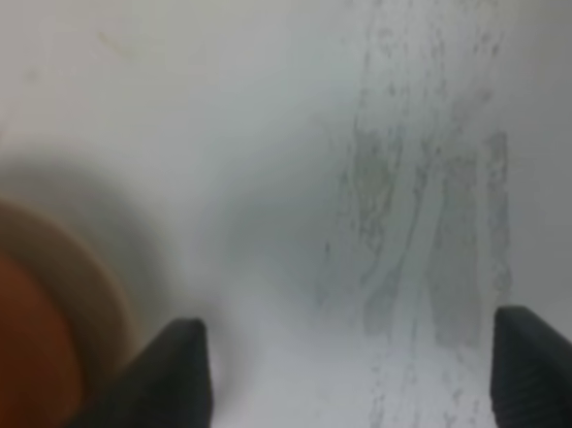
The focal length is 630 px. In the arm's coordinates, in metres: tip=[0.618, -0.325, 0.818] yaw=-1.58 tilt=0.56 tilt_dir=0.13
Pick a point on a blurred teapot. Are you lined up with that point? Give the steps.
Blurred teapot: pixel (16, 346)
Where the gripper would land: (341, 319)
Error right in the picture: about -0.082 m
Error up in the picture: about -0.006 m
Picture right, in the arm's axes = (cos(yaw), sin(yaw)) = (cos(-1.58), sin(-1.58)) = (-0.009, -1.000)
Picture up, in the arm's axes = (-sin(yaw), cos(yaw)) = (1.000, -0.009)
Move = error right * picture right + error up * picture up = -0.082 * (-0.009, -1.000) + (-0.006) * (1.000, -0.009) = (-0.005, 0.082) m
Goal = tip + move = (0.618, -0.325) + (-0.005, 0.082) = (0.613, -0.243) m
Length of the move = sqrt((-0.005)^2 + 0.082^2) = 0.082 m
Lined up (within 0.02 m)? 0.082 >= 0.02, so no
